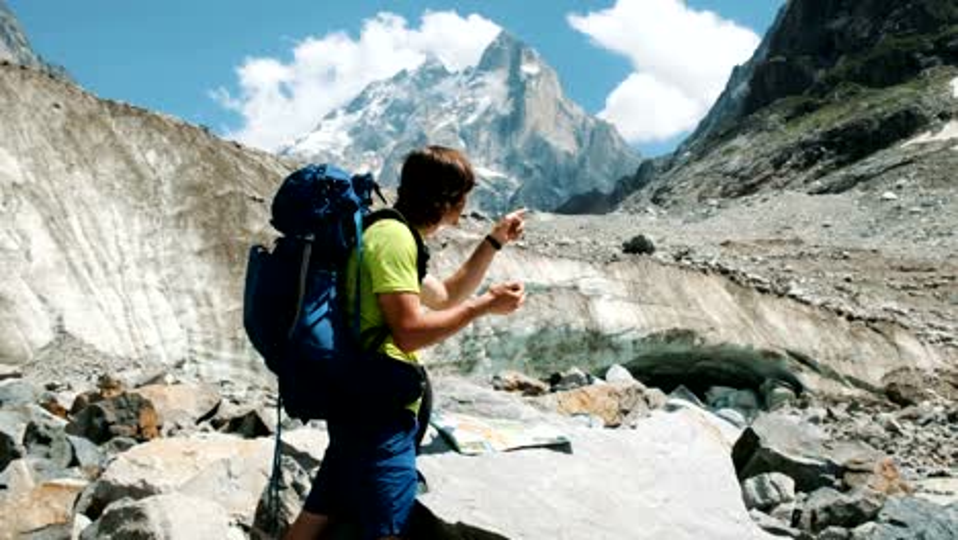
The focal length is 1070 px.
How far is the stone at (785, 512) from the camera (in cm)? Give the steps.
Edges: (769, 511), (793, 523)
Actual size ~ 22.6 cm
Size in pixels = sqrt((793 - 769)**2 + (523 - 511)**2) = 27 px
Distance from the camera = focal length * actual size / size in pixels = 1070 * 22.6 / 27 = 895.6 cm
